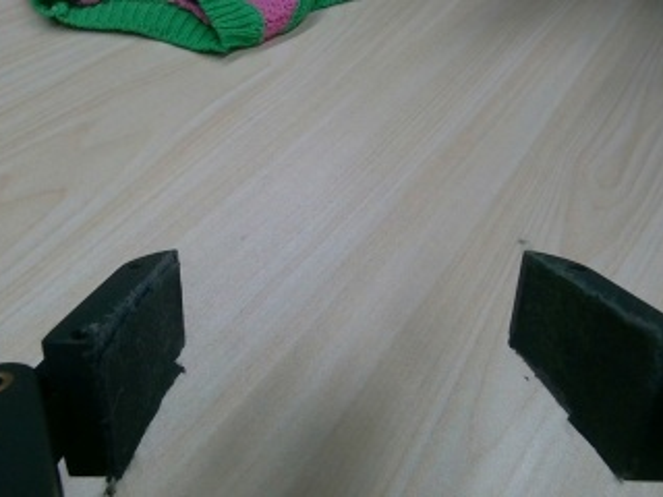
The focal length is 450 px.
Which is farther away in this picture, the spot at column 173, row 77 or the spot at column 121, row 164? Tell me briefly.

the spot at column 173, row 77

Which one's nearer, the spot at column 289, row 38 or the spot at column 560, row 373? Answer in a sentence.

The closer one is the spot at column 560, row 373.

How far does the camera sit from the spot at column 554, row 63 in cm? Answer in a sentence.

It's roughly 24.6 centimeters from the lens.

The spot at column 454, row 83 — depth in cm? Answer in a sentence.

It's 22.7 centimeters away.

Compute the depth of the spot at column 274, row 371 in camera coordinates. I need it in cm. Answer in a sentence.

I'd estimate 14.0 centimeters.

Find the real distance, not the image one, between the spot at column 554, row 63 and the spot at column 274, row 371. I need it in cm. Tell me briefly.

Somewhere around 22.2 centimeters.

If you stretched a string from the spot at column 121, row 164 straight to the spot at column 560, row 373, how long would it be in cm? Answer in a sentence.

That's roughly 16.5 centimeters.

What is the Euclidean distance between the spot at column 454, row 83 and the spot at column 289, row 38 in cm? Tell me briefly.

Around 8.8 centimeters, point to point.

